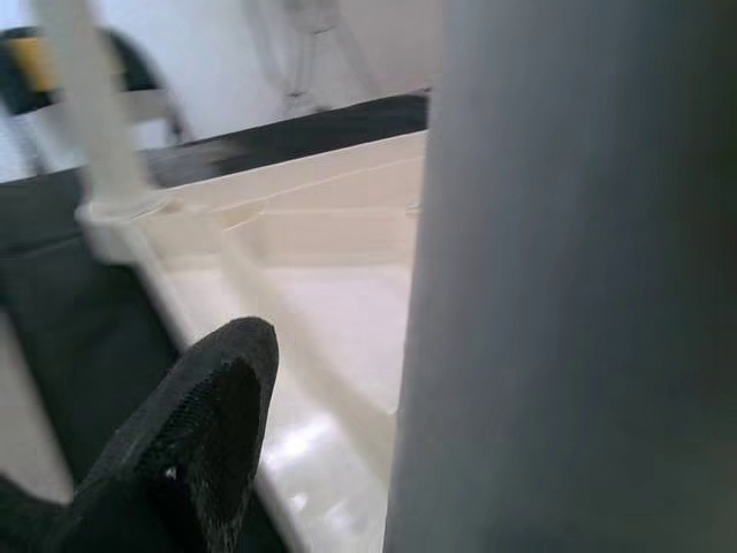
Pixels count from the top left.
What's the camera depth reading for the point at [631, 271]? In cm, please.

The camera is separated from the point at [631, 271] by 4.9 centimeters.

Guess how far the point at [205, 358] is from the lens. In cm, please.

The estimated depth of the point at [205, 358] from the camera is 7.9 centimeters.

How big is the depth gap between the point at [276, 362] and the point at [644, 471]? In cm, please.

The extra depth of the point at [276, 362] over the point at [644, 471] is 4.0 centimeters.

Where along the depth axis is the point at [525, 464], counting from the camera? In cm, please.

Seen from the camera, the point at [525, 464] lies at a depth of 6.4 centimeters.

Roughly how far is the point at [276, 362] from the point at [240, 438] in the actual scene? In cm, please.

Going straight from the point at [276, 362] to the point at [240, 438] covers 2.3 centimeters.

